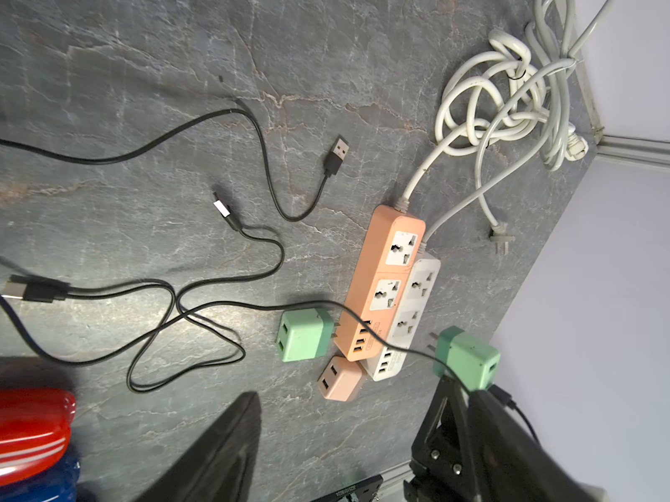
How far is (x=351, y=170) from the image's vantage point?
9.97 inches

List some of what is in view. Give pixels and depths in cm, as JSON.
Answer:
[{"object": "white power strip", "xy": [414, 304], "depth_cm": 32.8}, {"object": "adapter", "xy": [468, 356], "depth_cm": 22.6}]

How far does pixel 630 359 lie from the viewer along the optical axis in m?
0.459

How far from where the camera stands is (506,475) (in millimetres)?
58

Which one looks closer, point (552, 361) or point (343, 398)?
point (343, 398)

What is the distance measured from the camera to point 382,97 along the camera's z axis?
24.0 cm

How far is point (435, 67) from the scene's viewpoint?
0.833 ft

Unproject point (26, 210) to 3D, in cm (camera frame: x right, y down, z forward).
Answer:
(-16.5, -2.0, 16.6)

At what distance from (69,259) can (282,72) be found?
17.2cm

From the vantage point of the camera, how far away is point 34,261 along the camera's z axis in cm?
17.6

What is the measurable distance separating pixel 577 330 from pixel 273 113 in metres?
0.652

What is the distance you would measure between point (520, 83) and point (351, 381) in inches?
14.59

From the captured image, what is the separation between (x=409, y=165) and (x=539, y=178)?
29.7cm

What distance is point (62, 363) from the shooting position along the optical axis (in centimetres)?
20.3

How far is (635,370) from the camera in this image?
452mm

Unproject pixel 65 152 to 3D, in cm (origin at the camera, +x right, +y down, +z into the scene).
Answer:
(-14.3, -5.0, 16.3)

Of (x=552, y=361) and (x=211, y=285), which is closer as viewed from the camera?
(x=211, y=285)

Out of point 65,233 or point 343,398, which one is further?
point 343,398
